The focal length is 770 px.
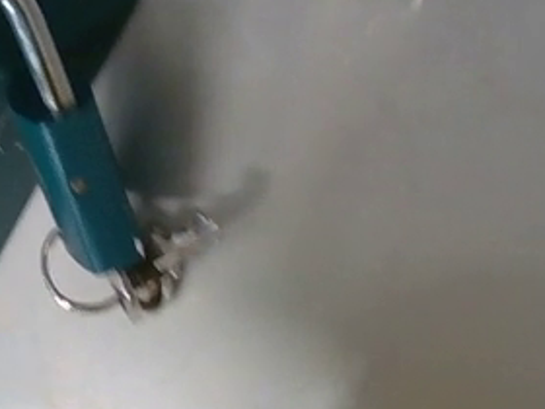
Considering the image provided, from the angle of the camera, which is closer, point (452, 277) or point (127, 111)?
point (452, 277)

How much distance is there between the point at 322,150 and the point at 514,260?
26 millimetres

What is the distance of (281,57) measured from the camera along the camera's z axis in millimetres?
100

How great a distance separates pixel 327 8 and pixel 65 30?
0.128 feet

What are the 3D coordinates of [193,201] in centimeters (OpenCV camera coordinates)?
(-1.2, 0.0, 11.3)

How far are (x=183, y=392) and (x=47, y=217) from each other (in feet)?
0.139

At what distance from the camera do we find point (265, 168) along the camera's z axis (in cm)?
10.4

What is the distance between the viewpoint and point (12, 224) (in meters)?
0.143

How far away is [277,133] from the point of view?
0.102 meters

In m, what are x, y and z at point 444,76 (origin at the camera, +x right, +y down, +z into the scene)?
(0.018, -0.014, 0.087)

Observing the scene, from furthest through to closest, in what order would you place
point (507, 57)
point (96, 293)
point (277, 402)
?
1. point (96, 293)
2. point (277, 402)
3. point (507, 57)

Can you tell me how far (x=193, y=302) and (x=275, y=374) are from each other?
1.7 cm

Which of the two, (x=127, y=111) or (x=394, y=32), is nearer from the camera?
(x=394, y=32)

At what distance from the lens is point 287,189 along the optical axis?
4.02 inches

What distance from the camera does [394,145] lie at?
92mm

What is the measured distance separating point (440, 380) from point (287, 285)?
0.076 ft

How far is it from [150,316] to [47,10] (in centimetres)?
5.0

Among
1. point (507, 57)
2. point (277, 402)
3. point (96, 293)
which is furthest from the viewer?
point (96, 293)

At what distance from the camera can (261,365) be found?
0.108 metres

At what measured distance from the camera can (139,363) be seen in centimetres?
12.5

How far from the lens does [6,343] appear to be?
0.495ft

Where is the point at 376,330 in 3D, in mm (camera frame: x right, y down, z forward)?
(12, 15, 96)

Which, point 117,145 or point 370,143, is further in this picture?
point 117,145
